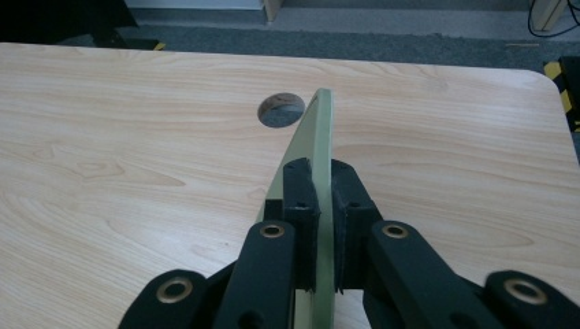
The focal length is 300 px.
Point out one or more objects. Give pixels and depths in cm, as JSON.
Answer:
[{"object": "tabletop", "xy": [281, 108], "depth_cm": 32.9}, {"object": "plate", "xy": [316, 170], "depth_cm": 9.8}]

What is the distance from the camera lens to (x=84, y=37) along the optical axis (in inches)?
57.96

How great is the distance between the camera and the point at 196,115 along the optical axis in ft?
1.058

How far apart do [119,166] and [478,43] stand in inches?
51.99

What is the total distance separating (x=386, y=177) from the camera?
24.5 cm

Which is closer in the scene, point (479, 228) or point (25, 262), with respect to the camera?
point (479, 228)

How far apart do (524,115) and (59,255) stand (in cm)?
41.9

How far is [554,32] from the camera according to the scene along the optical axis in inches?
43.70

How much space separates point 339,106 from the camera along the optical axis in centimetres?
29.7

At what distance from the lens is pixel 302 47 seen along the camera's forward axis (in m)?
1.308

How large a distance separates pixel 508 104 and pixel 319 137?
0.803 ft

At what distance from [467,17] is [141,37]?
1.585 m

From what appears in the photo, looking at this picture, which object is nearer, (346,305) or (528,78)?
(346,305)

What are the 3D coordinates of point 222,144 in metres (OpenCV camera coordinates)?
(-0.066, -0.019, 0.293)

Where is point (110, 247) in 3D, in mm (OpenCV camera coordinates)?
(-151, 70, 249)

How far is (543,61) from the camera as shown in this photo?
1044 millimetres

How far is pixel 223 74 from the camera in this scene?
0.354 m

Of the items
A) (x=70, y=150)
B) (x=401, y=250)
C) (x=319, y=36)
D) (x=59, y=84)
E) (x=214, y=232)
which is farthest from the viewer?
(x=319, y=36)
